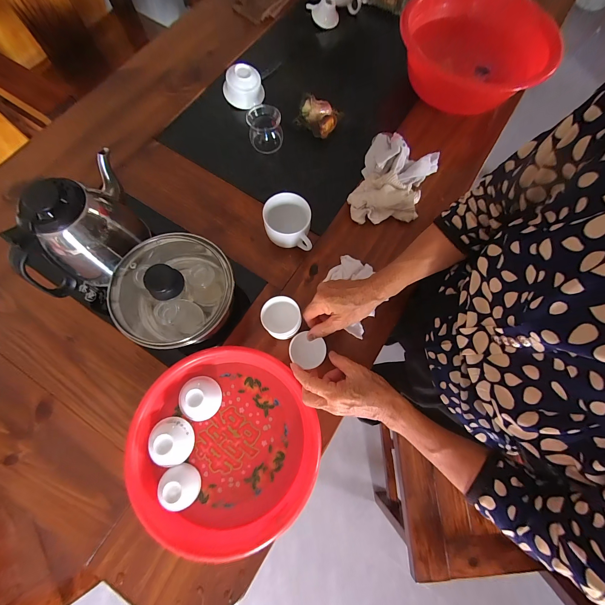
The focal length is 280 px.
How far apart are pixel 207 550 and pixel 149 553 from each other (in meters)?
0.09

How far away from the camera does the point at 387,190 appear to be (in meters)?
0.49

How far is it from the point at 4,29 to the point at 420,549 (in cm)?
200.9

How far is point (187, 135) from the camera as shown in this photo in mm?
562

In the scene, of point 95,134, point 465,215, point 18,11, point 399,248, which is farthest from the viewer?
point 18,11

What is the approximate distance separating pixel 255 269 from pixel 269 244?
0.178 feet

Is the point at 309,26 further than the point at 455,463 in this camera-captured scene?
Yes

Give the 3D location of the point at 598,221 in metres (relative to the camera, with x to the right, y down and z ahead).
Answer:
(0.198, -0.054, 0.185)

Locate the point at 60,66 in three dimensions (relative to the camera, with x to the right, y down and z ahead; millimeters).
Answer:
(-871, -849, 996)

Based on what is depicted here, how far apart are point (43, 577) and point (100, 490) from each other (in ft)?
1.71

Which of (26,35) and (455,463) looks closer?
(455,463)

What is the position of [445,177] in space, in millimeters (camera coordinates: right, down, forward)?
(280, -244, 541)

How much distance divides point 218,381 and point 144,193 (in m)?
0.37

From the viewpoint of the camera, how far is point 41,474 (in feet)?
1.26

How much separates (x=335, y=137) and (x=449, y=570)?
1.00 metres

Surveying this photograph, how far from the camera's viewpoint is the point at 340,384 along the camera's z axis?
13.81 inches

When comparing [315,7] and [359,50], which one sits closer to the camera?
[315,7]

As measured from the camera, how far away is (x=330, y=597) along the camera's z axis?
929 mm

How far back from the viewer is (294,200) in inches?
17.91

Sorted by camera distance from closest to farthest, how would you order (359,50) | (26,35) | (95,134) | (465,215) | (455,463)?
(455,463) < (465,215) < (95,134) < (359,50) < (26,35)

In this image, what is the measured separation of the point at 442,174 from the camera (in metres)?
0.54

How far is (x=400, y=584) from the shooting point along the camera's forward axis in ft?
3.15

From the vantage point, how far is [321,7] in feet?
2.15
